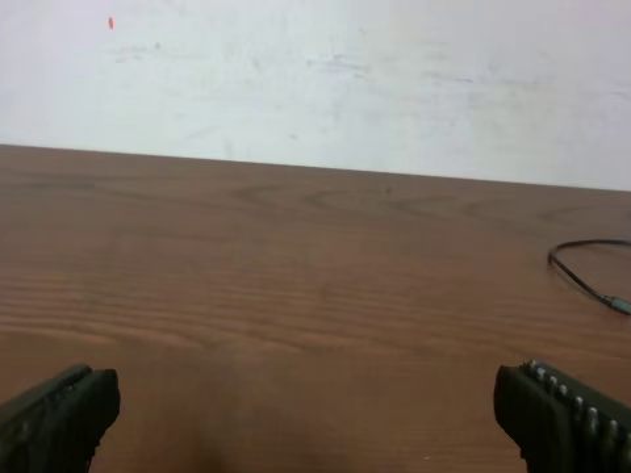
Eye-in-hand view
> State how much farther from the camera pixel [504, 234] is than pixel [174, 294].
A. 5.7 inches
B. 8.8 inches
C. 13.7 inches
A
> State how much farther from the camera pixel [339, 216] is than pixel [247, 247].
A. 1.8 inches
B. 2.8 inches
B
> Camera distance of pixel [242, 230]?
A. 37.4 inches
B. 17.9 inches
B
